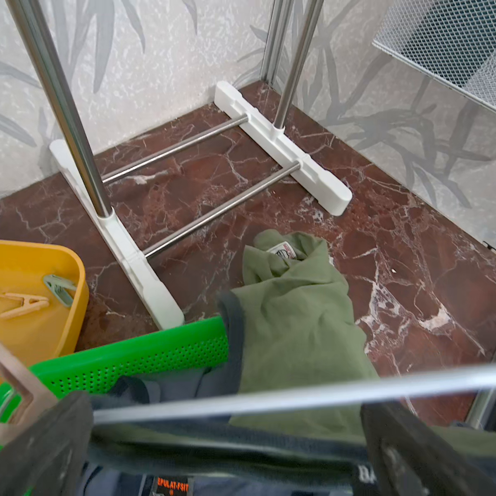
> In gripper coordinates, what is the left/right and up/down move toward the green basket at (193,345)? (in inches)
1 in left, then 6 in down.
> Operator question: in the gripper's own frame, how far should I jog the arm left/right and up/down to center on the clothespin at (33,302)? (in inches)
10 in left, then 6 in down.
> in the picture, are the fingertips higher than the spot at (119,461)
Yes.
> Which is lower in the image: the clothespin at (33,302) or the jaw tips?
The jaw tips.
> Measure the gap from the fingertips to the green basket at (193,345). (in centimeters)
22 cm.
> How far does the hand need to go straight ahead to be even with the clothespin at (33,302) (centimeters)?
25 cm.
